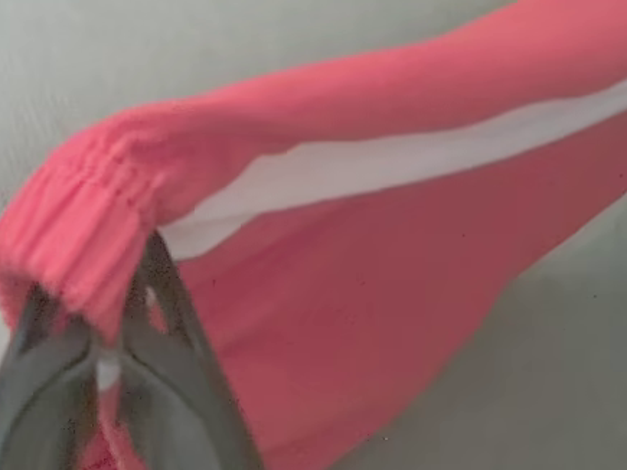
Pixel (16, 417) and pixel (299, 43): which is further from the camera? pixel (299, 43)
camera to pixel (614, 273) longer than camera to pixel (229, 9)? no
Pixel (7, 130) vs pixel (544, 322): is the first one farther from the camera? yes
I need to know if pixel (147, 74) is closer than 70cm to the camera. yes
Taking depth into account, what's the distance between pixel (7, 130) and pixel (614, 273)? 32.4cm
